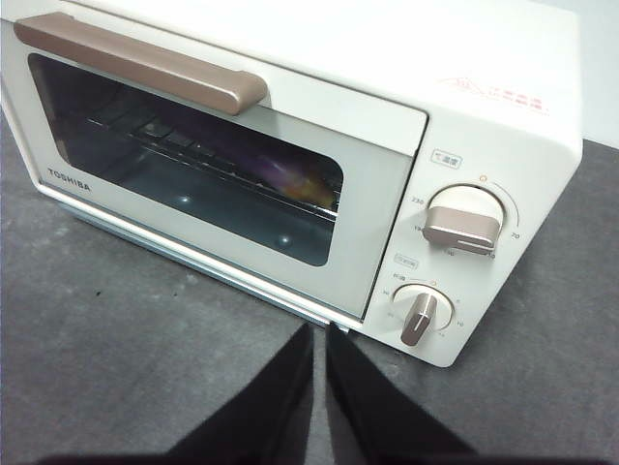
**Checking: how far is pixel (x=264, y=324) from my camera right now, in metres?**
0.33

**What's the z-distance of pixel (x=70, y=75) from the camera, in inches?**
12

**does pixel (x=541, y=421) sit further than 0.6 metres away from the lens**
No

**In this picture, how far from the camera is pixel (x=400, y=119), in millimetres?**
197

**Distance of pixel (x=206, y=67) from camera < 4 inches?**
No

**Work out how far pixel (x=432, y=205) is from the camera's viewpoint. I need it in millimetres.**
214

